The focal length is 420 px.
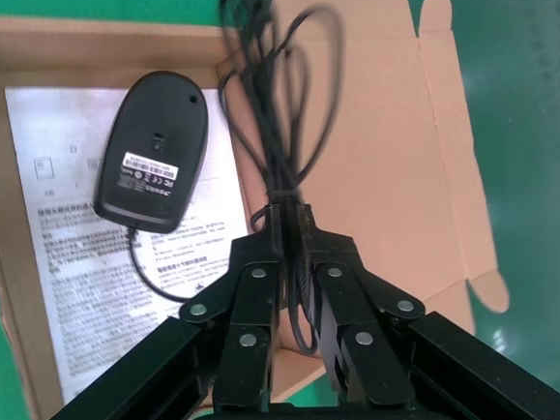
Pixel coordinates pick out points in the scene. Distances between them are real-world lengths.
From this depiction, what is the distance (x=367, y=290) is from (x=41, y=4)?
27.7cm

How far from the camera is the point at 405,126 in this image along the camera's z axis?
1.197 feet

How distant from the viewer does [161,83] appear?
274mm

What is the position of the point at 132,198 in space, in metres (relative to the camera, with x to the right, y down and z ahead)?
(-0.091, -0.007, 0.257)

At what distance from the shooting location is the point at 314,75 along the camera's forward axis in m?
0.302

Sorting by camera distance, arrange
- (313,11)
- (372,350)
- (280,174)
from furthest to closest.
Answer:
(313,11), (280,174), (372,350)

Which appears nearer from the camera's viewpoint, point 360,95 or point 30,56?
point 30,56

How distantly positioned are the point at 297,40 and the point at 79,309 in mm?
226

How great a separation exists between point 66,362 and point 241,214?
0.158 meters

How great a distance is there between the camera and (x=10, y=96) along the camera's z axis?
0.790 ft

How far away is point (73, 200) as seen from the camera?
0.257 metres

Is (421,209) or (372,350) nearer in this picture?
(372,350)

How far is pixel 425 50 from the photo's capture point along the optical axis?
1.274 feet

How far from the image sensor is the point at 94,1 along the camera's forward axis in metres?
0.283

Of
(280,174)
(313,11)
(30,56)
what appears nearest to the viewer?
(280,174)

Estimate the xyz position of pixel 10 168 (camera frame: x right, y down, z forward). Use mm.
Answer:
(-156, -24, 236)

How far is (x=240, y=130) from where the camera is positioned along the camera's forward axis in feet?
1.056

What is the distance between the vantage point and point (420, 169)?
1.236ft

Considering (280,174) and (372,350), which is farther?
(280,174)

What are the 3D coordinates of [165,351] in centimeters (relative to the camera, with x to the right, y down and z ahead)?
(-2.4, 3.0, 8.7)

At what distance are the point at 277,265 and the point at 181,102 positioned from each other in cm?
19.5

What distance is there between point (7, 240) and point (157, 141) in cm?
10.4
